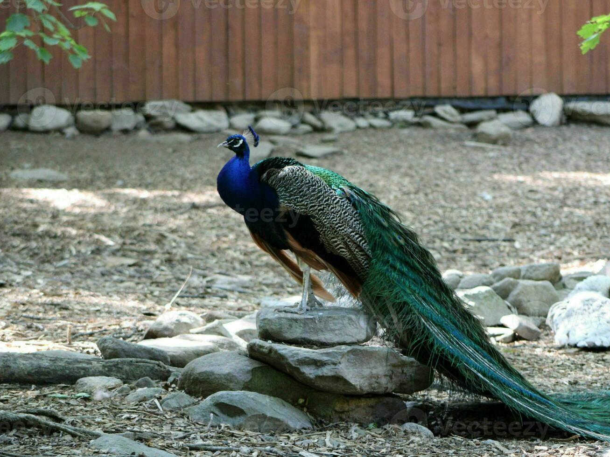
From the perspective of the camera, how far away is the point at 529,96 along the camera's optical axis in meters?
13.2

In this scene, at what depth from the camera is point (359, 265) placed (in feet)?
14.5

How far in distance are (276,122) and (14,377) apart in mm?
8805

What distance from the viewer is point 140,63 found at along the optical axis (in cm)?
1261

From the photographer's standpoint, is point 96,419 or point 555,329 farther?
point 555,329

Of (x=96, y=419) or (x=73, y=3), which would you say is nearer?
(x=96, y=419)

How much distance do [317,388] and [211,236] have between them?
485 cm

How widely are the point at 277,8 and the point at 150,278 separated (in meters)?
6.84

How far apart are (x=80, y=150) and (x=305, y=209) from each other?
326 inches

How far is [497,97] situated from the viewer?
518 inches

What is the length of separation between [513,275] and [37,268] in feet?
16.2

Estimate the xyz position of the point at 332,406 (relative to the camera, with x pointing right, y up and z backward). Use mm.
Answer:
(169, -1094, -4416)

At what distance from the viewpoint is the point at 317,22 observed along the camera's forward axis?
42.1 ft

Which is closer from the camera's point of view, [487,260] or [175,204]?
[487,260]

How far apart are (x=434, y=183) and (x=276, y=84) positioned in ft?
12.6

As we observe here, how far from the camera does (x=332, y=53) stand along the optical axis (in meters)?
12.9

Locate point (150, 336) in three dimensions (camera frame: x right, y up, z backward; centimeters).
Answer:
(-123, -86, -574)

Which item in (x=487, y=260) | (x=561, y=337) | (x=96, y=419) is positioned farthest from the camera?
(x=487, y=260)

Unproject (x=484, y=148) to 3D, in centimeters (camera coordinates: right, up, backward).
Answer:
(303, 135, -1209)

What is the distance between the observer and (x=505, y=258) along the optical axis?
8.35 meters

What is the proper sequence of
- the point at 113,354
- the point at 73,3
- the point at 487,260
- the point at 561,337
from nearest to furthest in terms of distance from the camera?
1. the point at 113,354
2. the point at 561,337
3. the point at 487,260
4. the point at 73,3

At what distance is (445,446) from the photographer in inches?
156

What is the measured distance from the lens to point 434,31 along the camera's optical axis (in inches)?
509
